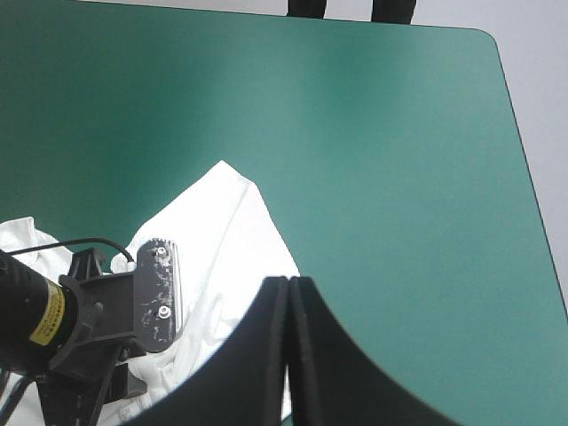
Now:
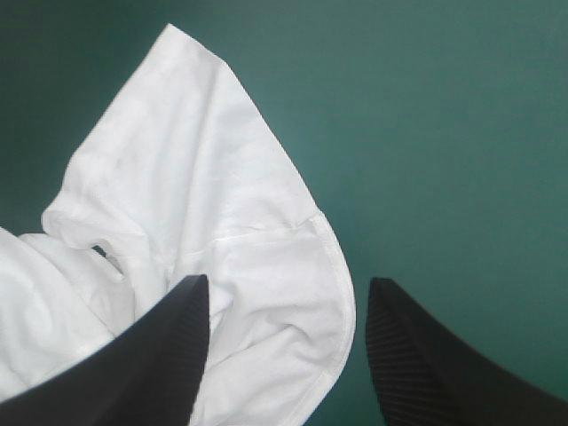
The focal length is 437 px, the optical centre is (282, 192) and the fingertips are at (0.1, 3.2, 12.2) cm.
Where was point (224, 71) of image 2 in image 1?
[252, 188]
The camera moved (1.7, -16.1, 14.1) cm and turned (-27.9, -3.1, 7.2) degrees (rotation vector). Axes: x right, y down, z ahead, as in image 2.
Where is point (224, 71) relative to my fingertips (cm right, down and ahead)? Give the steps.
In image 1: (252, 188)
Lens distortion: small
With the camera's turn undone = (252, 188) rotated by (27.9, 3.1, -7.2) degrees = (259, -41)
Shift in y = -41 − 71 = -112 px
Pixels from centre = -41 − 192 = -233 px
Depth = (focal length × move down − pixels from centre × move ahead) ÷ shift = (437 × (-16.1) − (-233) × 14.1) ÷ (-112) = (-7035.7 − (-3285.3)) ÷ (-112) = -3750.4 ÷ (-112) = 33.5 cm
Right of the camera = (x − centre x) × depth ÷ focal length = (224 − 282) × 33.5 ÷ 437 = -4.4 cm
Down from the camera = (y − centre y) × depth ÷ focal length = (71 − 192) × 33.5 ÷ 437 = -9.3 cm
From the fingertips = (right, down, depth) − fingertips = (-4.4, -9.3, 33.5) − (0.1, 3.2, 12.2) = (-4.5, -12.5, 21.3) cm
Between the fingers? no
